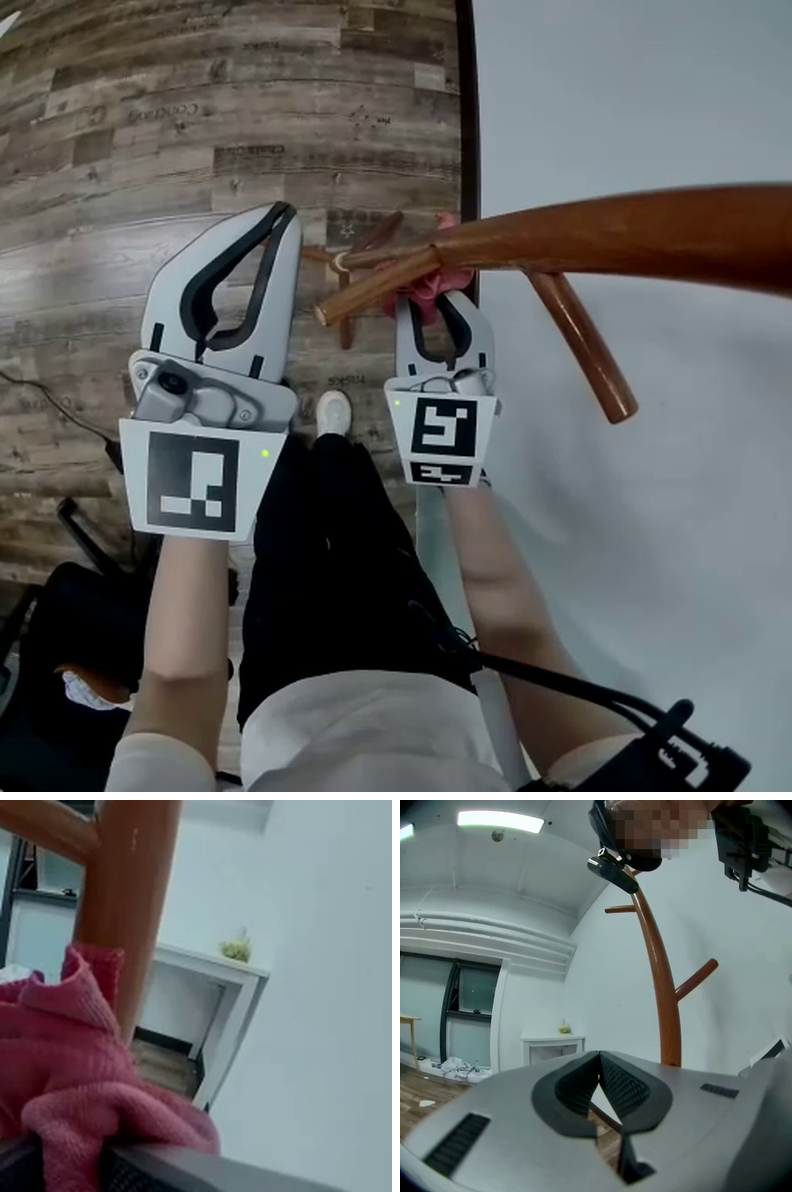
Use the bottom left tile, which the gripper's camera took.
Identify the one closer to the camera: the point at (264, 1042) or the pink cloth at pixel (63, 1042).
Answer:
Going with the pink cloth at pixel (63, 1042).
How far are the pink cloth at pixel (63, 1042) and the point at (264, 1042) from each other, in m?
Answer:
My estimate is 0.97 m.
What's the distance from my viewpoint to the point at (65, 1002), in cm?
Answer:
Close to 8 cm.
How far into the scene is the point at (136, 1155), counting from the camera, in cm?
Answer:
About 8 cm from the camera.
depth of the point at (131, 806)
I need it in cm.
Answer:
I'd say 10 cm.
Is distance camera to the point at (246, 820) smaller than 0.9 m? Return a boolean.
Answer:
False
